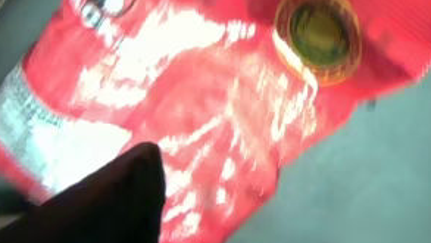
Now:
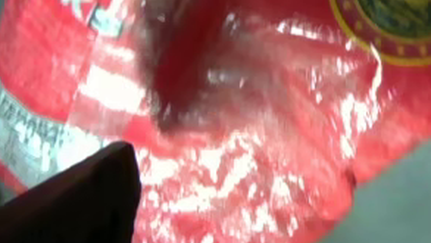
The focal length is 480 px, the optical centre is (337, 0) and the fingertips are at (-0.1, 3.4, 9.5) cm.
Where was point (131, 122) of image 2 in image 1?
[129, 117]
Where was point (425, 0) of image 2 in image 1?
[331, 44]
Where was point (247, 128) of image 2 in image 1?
[212, 118]
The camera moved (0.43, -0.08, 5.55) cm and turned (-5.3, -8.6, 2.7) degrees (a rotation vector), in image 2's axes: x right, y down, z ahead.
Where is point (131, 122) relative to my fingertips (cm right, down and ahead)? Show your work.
In image 1: (129, 117)
Lens distortion: small
Without the rotation = (129, 117) rotated by (5.3, 8.6, -2.7) degrees = (217, 74)
Parallax in x = 217 - 131 = 86 px
Pixels from centre = 217 - 337 = -120 px
Depth = (focal length * move right - pixels from centre * move ahead) / parallax = (480 * 0.43 - (-120) * 5.55) / 86 = (206.4 - (-666)) / 86 = 872.4 / 86 = 10.1 cm
Right of the camera = (x - centre x) * depth / focal length = (131 - 337) * 10.1 / 480 = -4.3 cm
Down from the camera = (y - centre y) * depth / focal length = (122 - 0) * 10.1 / 480 = 2.6 cm
Offset = (right, down, depth) - fingertips = (-4.3, 2.6, 10.1) - (-0.1, 3.4, 9.5) = (-4.2, -0.8, 0.6) cm
Is that point where the fingertips would close? maybe
